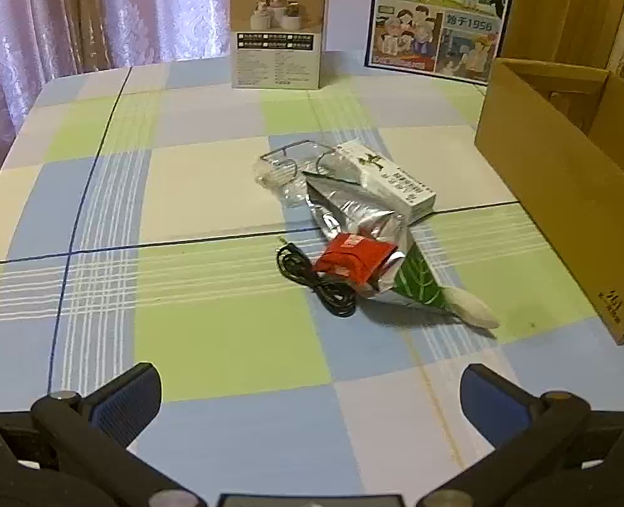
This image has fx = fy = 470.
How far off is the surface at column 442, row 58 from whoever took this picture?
72.3 centimetres.

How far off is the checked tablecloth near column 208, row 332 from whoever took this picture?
37.0 centimetres.

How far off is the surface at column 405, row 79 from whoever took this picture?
73.2 centimetres.

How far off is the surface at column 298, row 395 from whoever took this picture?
33.4 centimetres.

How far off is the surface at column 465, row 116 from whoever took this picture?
65.7 centimetres.

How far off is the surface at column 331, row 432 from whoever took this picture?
31.3 centimetres.

